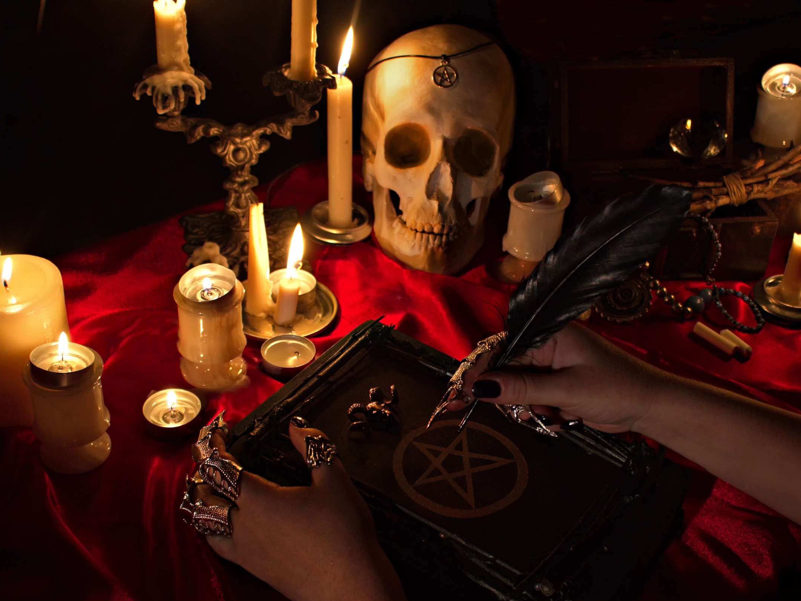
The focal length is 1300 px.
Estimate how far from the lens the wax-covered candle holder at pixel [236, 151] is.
The wax-covered candle holder at pixel [236, 151] sits about 40.2 inches away.
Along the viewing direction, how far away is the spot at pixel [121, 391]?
The spot at pixel [121, 391] sits about 38.2 inches away.
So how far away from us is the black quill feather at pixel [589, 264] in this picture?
Depth: 34.1 inches.
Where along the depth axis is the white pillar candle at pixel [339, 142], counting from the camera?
44.2 inches.
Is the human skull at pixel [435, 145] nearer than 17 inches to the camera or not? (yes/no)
No
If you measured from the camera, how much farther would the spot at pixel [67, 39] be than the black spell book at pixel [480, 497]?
Looks like 6.2 inches.
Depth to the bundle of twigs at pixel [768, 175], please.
Its depth is about 44.3 inches.
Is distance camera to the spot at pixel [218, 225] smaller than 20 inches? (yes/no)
No
